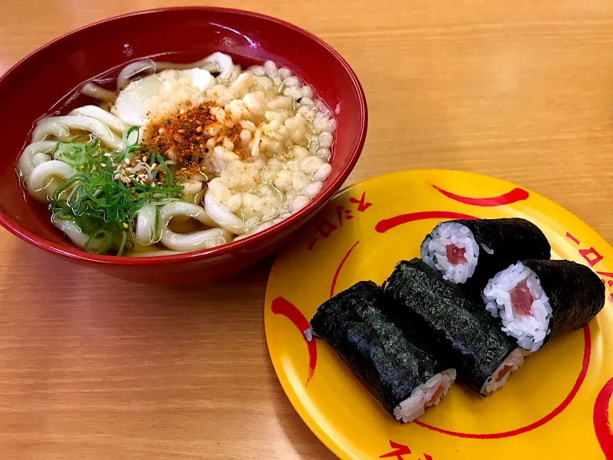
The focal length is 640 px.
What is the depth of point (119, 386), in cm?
21.1
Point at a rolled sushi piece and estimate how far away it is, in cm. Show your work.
Pixel: (382, 352)
Endpoints: (331, 299), (431, 405)
Span in the image = √((431 − 331)² + (405 − 299)²) = 146 px
Real span ≈ 4.7 cm
Depth = focal length × real span / span in the image = 640 × 4.7 / 146 = 20.6 cm
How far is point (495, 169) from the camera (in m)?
0.270
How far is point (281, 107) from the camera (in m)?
0.258
